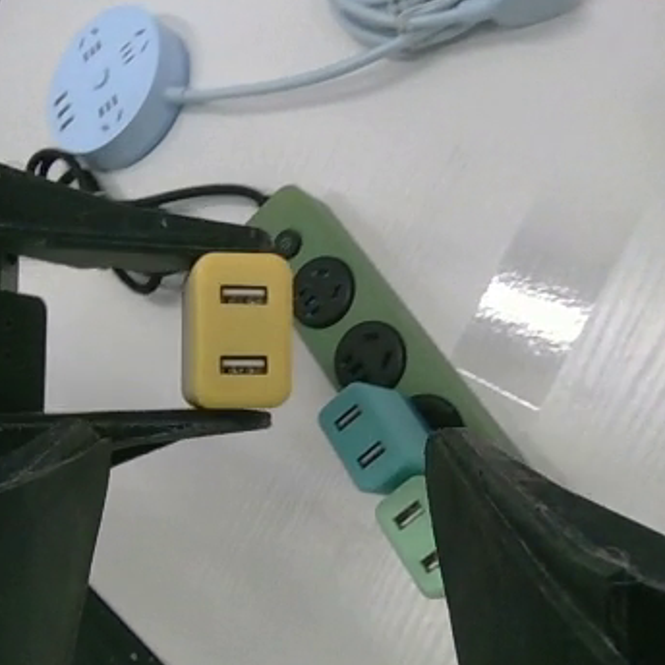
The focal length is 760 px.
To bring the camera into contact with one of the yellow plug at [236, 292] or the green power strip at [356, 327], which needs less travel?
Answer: the yellow plug
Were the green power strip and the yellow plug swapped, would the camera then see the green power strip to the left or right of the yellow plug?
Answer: left
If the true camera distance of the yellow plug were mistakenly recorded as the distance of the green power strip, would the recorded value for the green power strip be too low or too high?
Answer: too low
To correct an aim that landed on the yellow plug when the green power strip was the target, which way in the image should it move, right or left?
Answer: right
